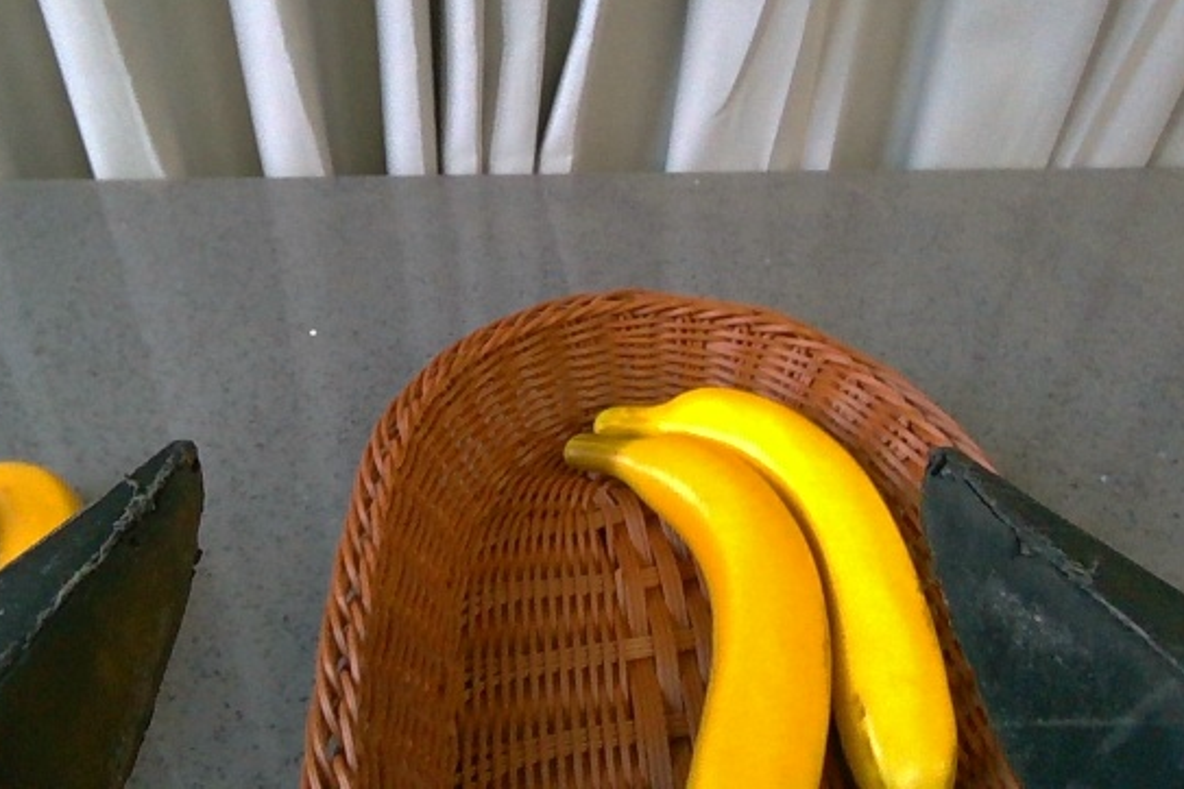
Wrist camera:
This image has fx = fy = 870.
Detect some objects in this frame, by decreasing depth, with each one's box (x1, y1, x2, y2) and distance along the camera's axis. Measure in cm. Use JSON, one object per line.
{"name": "brown wicker basket", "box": [301, 290, 1018, 789], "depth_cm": 33.5}
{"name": "yellow banana", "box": [595, 388, 957, 789], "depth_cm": 26.5}
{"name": "yellow banana", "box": [565, 434, 831, 789], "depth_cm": 25.6}

